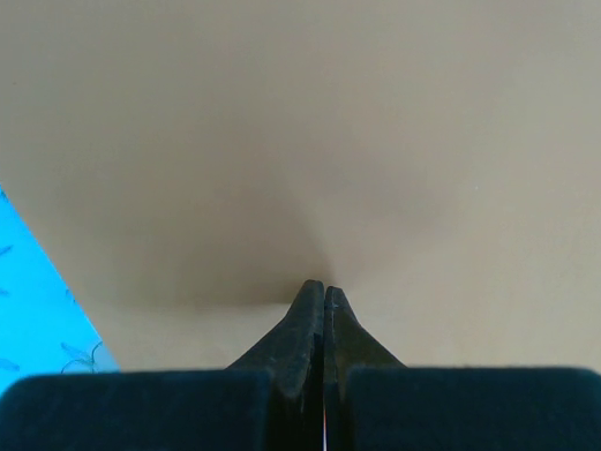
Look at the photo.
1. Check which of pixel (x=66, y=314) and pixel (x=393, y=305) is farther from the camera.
pixel (x=393, y=305)
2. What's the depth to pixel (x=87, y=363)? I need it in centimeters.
13.4 cm
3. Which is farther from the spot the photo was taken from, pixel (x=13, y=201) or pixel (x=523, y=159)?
pixel (x=523, y=159)
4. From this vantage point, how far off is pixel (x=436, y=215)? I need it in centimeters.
15.5 cm
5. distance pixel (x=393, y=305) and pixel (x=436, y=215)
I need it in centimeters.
3.6 cm
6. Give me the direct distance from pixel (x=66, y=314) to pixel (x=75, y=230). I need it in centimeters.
2.5 cm
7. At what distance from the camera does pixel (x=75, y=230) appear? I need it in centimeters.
12.2 cm
